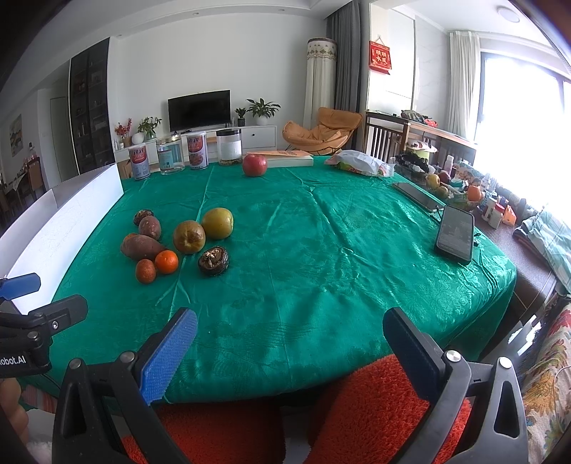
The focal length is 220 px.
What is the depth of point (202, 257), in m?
0.255
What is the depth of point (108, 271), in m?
0.256
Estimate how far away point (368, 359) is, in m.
0.185
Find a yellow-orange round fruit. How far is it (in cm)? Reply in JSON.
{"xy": [167, 260], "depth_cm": 25.2}
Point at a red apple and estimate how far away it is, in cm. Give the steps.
Pixel: (254, 165)
Edges: (242, 165), (267, 165)
Apparent size = 267 - 242 = 25 px
True size ~ 6.4 cm
Depth = focal length * true size / apparent size = 220 * 6.4 / 25 = 56.3 cm
